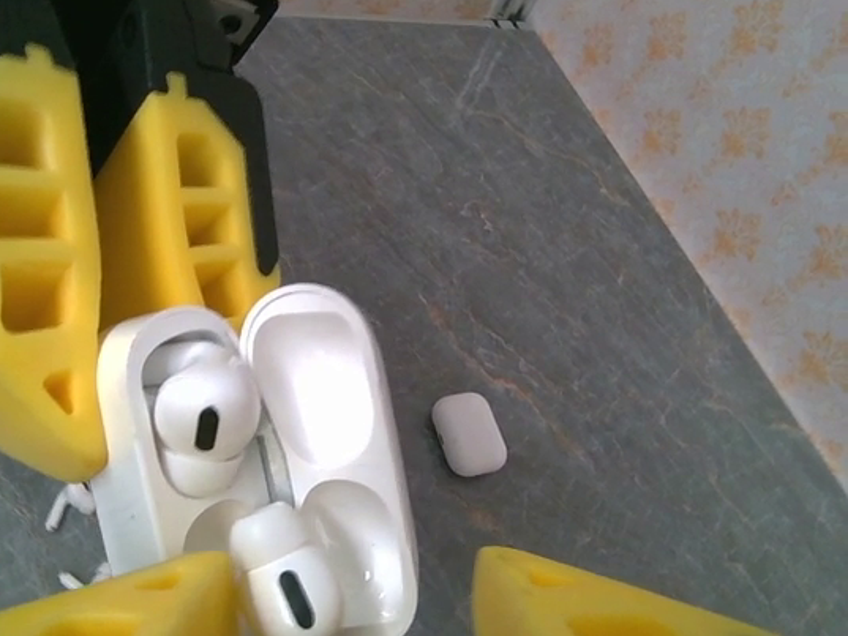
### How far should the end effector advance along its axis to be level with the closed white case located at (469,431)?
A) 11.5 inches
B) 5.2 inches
A

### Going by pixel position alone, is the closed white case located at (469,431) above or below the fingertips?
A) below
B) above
B

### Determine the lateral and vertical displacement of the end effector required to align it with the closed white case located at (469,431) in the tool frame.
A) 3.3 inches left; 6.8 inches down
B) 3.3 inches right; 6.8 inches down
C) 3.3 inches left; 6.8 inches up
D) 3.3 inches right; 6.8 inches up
B

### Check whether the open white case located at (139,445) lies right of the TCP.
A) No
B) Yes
A

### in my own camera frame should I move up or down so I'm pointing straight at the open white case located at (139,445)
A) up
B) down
A

